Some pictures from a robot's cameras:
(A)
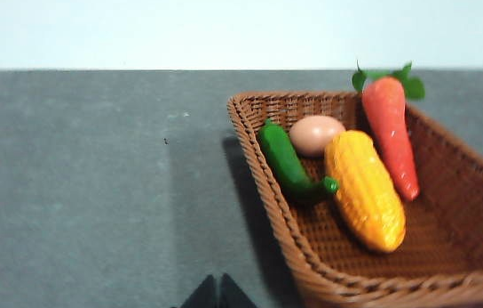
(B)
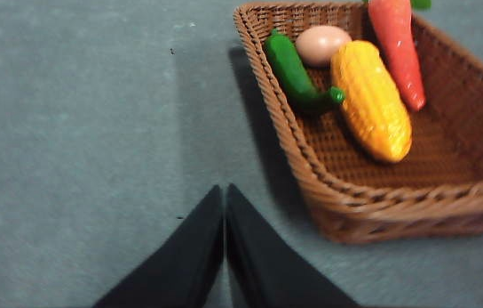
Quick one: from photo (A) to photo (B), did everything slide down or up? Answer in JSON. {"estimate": "up"}
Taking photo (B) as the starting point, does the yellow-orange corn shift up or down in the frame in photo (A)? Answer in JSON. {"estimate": "down"}
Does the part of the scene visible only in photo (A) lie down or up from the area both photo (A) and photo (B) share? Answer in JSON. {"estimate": "up"}
